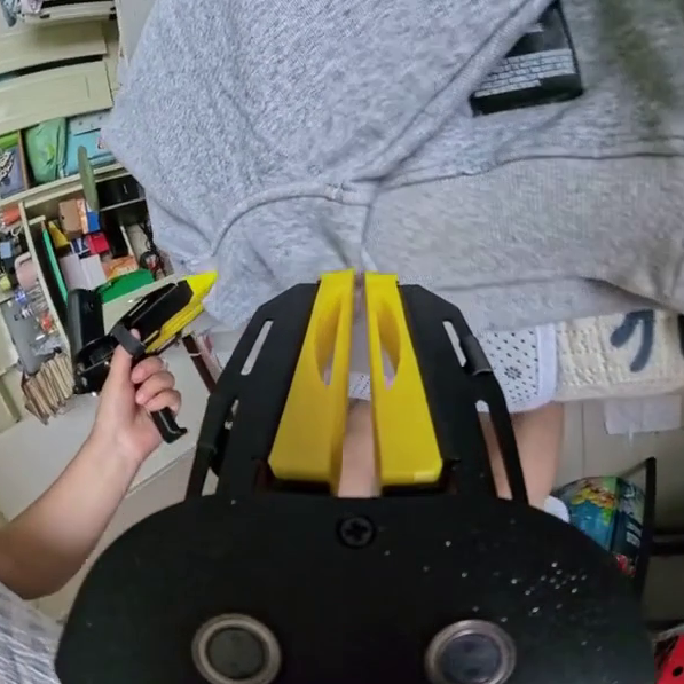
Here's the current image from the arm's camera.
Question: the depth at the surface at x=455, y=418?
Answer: 71 mm

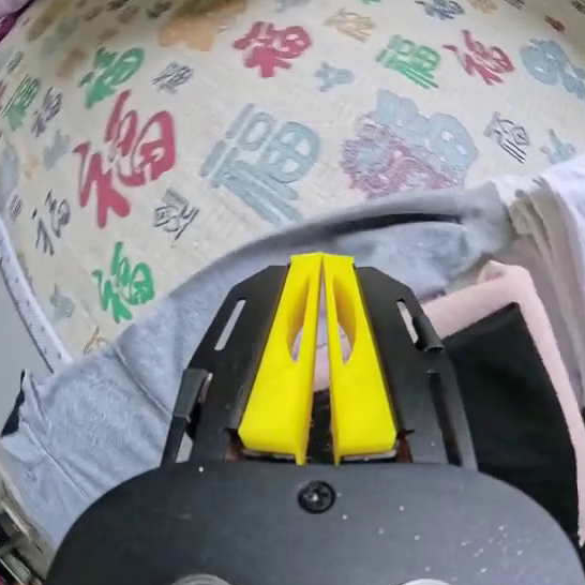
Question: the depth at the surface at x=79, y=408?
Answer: 386 mm

